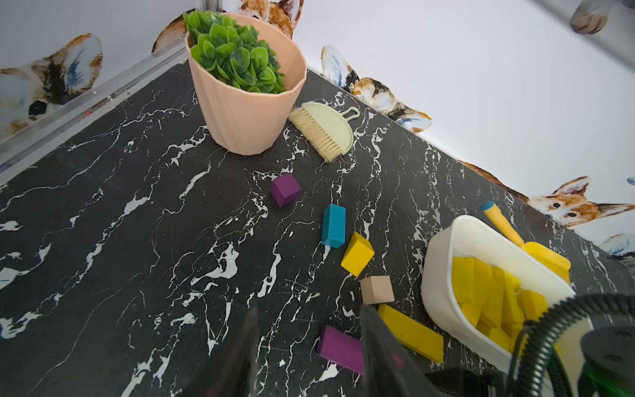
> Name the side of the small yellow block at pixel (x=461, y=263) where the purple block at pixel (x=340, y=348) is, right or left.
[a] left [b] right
a
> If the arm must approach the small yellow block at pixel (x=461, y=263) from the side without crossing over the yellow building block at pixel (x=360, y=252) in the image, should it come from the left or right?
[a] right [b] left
a
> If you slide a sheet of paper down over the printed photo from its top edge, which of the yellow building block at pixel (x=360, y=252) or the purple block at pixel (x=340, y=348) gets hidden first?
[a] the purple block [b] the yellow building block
b
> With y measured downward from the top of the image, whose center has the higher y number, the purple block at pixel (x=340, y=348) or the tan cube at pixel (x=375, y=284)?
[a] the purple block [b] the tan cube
a
